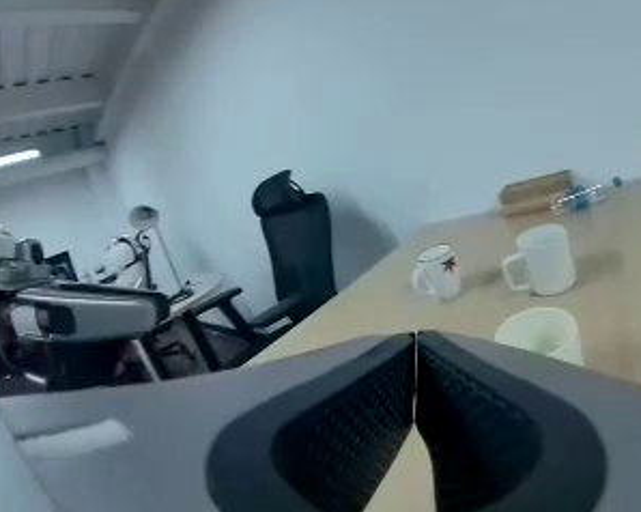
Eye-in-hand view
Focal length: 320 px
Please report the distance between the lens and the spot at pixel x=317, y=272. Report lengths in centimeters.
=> 136.4 centimeters
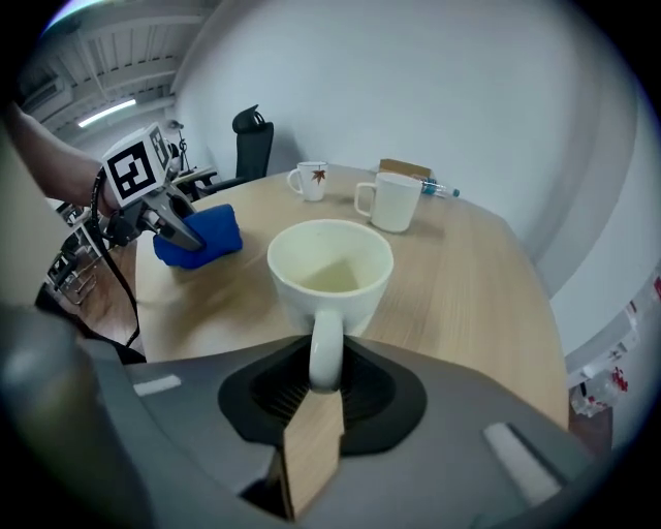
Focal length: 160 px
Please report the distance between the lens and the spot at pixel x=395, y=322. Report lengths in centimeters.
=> 16.0 centimeters
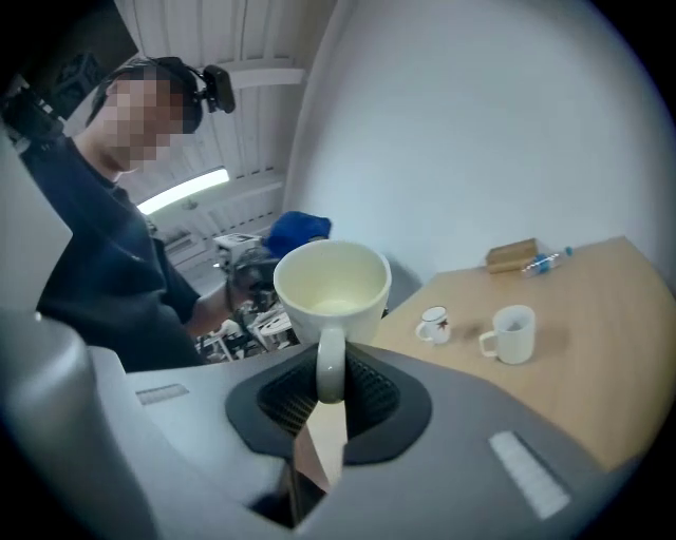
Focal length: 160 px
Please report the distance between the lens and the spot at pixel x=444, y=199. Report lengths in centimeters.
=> 71.8 centimeters
